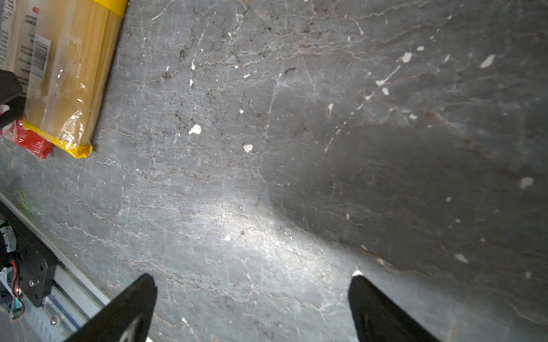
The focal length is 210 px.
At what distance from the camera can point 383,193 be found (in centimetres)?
13.7

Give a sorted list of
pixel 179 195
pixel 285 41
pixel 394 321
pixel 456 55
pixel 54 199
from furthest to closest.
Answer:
pixel 54 199
pixel 179 195
pixel 285 41
pixel 456 55
pixel 394 321

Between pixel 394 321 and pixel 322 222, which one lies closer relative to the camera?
pixel 394 321

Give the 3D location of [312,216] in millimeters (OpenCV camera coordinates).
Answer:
(26, 30, 150)

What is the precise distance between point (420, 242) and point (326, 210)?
0.180 ft

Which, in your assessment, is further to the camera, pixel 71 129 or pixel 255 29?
pixel 71 129

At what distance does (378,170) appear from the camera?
137mm

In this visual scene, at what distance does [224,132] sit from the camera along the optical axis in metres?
0.165

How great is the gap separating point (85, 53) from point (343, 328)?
307 millimetres

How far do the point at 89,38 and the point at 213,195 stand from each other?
183mm

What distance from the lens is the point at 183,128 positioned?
0.577 ft

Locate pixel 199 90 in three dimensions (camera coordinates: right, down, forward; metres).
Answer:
(-0.064, -0.065, 0.169)

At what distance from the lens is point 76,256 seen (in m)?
0.227

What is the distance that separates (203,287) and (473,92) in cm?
22.4

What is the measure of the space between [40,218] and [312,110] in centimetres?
37.0

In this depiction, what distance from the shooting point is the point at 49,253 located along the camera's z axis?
0.778ft

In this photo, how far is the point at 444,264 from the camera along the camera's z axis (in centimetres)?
13.1

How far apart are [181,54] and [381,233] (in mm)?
203

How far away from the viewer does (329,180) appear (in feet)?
0.477

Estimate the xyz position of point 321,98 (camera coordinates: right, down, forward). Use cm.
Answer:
(3.1, -4.6, 14.4)

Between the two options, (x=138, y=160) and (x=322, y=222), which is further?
(x=138, y=160)

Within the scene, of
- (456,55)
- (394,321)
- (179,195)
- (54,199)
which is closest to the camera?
(394,321)

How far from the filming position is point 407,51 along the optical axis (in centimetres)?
13.0
